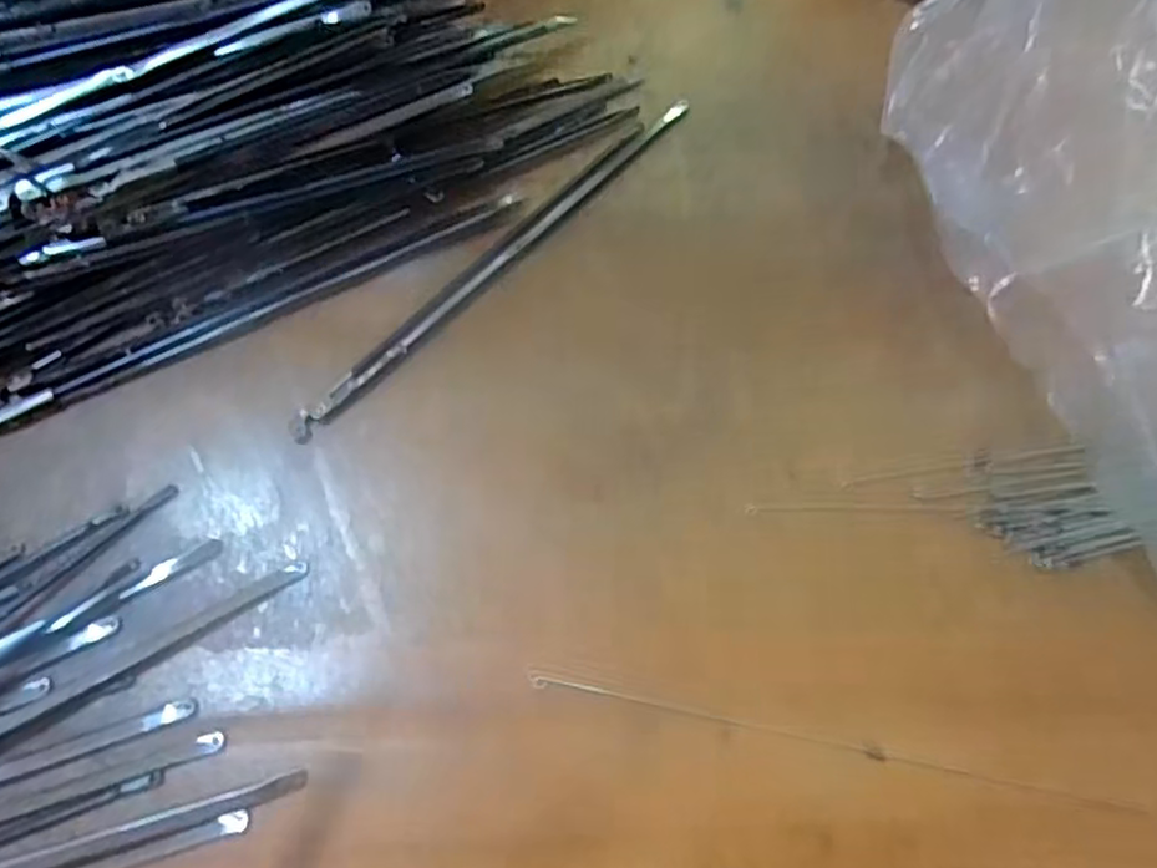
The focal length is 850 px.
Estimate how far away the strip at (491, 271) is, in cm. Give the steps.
Edge pixels: (296, 436), (681, 101)
True span ≈ 18.0 cm
Span in the image = √((681 − 296)² + (436 − 101)²) = 510 px
Distance from the camera = focal length × true span ÷ span in the image = 850 × 18.0 ÷ 510 = 30.0 cm
